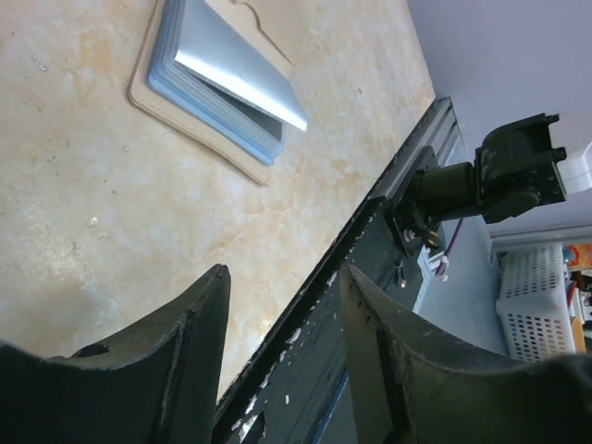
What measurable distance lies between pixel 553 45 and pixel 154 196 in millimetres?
672

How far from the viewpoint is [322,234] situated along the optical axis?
1.031ft

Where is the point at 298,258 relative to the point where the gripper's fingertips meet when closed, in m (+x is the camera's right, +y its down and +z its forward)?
(0.006, 0.006, 0.134)

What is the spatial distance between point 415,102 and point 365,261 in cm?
30.1

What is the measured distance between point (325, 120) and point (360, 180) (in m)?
0.070

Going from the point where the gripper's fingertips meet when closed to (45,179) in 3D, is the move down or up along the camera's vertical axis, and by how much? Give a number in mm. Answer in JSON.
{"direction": "up", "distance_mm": 36}

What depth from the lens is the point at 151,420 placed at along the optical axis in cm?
6.3

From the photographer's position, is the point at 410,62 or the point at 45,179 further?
the point at 410,62

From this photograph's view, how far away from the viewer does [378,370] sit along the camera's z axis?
8.7 cm

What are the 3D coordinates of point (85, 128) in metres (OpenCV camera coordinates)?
(-0.092, -0.041, 0.172)

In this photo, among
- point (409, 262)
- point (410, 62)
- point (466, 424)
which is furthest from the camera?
point (410, 62)

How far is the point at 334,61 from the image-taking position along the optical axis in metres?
0.377

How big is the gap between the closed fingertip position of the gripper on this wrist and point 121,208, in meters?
0.085

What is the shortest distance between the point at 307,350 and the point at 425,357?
0.215 meters

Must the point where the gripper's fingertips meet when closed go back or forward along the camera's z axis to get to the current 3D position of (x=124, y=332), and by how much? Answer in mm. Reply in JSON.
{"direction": "back", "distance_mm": 65}

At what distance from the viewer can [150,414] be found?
0.063m

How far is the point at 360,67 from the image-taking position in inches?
16.74

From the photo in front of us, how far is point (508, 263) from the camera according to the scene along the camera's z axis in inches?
31.88

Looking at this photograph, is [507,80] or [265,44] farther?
[507,80]

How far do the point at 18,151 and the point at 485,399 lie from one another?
0.170 meters

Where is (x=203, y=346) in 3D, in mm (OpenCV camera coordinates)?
(-24, 32, 101)

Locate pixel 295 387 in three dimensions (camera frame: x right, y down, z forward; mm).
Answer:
(0, 106, 257)

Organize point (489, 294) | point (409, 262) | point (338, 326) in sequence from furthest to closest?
point (489, 294), point (409, 262), point (338, 326)

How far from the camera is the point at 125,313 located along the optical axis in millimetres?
174

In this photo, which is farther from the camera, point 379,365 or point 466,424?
point 379,365

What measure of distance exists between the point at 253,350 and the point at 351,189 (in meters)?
0.186

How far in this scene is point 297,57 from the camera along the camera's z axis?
0.323 m
